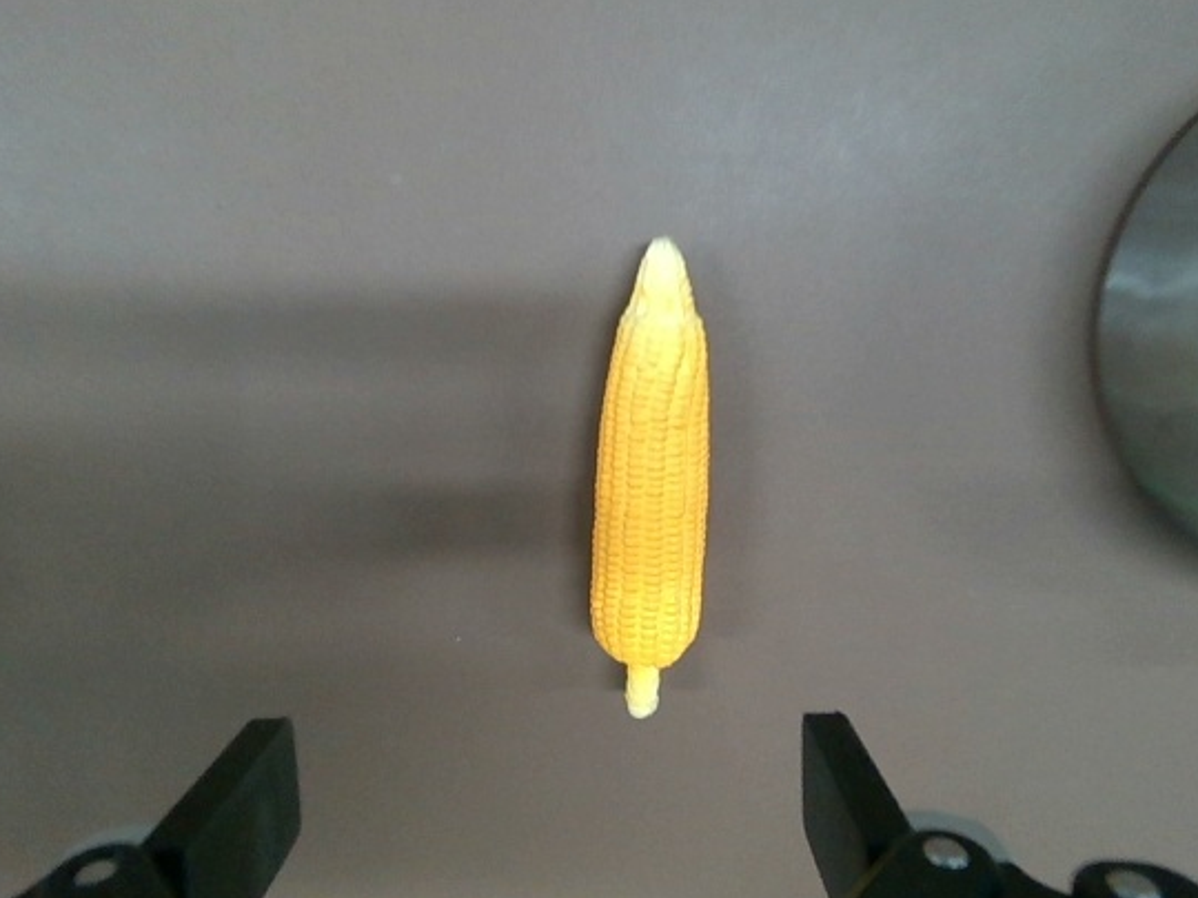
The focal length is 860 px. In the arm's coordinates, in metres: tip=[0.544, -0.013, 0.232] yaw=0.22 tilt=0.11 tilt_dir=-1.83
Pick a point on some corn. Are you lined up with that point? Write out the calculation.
Corn: pixel (651, 488)
Going straight down, the gripper lands at: (599, 467)
Offset right in the image: about 0.021 m
Offset up in the image: about -0.006 m
Image right, in the arm's axes = (cos(yaw), sin(yaw)) = (cos(0.22), sin(0.22)) = (0.976, 0.218)
Image up, in the arm's axes = (-sin(yaw), cos(yaw)) = (-0.218, 0.976)
Move = offset right * image right + offset up * image up = 0.021 * (0.976, 0.218) + (-0.006) * (-0.218, 0.976) = (0.022, -0.001) m
Goal = tip + move = (0.544, -0.013) + (0.022, -0.001) = (0.566, -0.014) m
Length of the move = sqrt(0.022^2 + (-0.001)^2) = 0.022 m
Lined up (within 0.02 m)? 0.022 >= 0.02, so no
